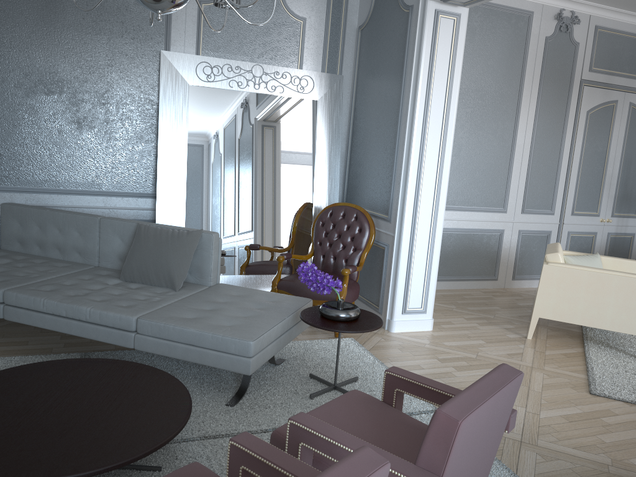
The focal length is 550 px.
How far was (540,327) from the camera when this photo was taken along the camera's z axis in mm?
4190

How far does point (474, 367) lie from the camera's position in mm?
3276

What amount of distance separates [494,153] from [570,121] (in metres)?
0.93

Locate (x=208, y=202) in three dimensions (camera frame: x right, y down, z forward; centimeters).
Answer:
(-80, -20, 404)

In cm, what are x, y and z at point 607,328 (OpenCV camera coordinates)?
(194, 67, 369)

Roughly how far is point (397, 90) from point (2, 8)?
2610mm

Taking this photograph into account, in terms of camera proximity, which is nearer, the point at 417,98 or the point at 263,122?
the point at 417,98

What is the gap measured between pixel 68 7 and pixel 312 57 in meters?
1.74

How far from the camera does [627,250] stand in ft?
19.5

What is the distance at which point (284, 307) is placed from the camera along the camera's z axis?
290 centimetres

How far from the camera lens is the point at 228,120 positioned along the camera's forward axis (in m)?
4.06

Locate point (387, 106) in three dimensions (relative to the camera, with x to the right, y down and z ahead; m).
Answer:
(0.49, -0.87, 3.89)

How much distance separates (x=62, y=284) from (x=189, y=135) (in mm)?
1465

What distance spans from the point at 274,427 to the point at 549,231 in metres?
4.07

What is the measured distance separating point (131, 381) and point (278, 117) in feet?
8.30

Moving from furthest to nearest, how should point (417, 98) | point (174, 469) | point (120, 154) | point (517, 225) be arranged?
1. point (517, 225)
2. point (120, 154)
3. point (417, 98)
4. point (174, 469)

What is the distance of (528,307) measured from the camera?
4.76 meters

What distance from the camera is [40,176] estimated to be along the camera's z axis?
12.3 ft

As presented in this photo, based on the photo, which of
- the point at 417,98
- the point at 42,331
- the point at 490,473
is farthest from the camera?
the point at 417,98

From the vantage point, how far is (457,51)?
11.8ft

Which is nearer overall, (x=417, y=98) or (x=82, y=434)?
(x=82, y=434)

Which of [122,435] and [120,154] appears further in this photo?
[120,154]

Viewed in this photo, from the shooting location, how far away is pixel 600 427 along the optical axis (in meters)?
2.64
